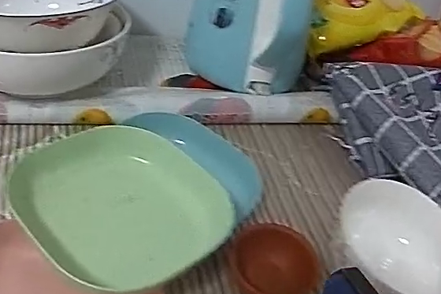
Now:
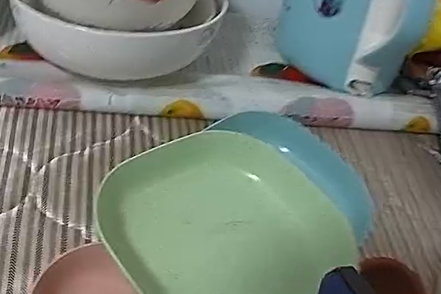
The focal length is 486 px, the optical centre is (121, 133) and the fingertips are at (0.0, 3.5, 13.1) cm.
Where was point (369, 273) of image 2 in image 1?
[260, 235]
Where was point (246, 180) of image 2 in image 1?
[136, 164]
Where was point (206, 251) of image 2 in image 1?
[103, 220]
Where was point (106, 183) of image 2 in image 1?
[16, 171]
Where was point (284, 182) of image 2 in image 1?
[171, 164]
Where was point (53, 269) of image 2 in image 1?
out of view
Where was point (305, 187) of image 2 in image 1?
[191, 168]
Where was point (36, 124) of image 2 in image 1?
out of view
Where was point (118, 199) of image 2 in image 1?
[27, 184]
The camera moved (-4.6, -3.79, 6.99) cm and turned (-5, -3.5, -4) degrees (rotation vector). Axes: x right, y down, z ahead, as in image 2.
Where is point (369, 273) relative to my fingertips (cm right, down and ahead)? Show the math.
Match in image 1: (260, 235)
Lens distortion: too large to triangulate
Depth ≈ 28.6 cm
Right of the camera ≈ 16.7 cm
Down from the camera ≈ 9.4 cm
Offset = (right, down, depth) − fingertips = (16.7, 9.4, 28.6) − (0.0, 3.5, 13.1) = (16.7, 5.9, 15.5) cm
Would closing now pinch that exact spot? no
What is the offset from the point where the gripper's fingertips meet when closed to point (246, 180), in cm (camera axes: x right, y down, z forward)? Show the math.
Match in image 1: (136, 164)
Lens distortion: small
Corrected for the turn = (136, 164) rotated by (5, 3.5, 4) degrees = (165, 124)
Shift in x = 165 − 246 = -81 px
Pixels from centre = 165 − 121 = 44 px
Depth = (focal length × move right − pixels from centre × move ahead) ÷ shift = (486 × (-4.6) − 44 × 6.99) ÷ (-81) = (-2235.6 − 307.56) ÷ (-81) = -2543.16 ÷ (-81) = 31.4 cm
Right of the camera ≈ 8.3 cm
Down from the camera ≈ 3.1 cm
Offset = (right, down, depth) − fingertips = (8.3, 3.1, 31.4) − (0.0, 3.5, 13.1) = (8.3, -0.4, 18.3) cm
Would closing now pinch that exact spot? no
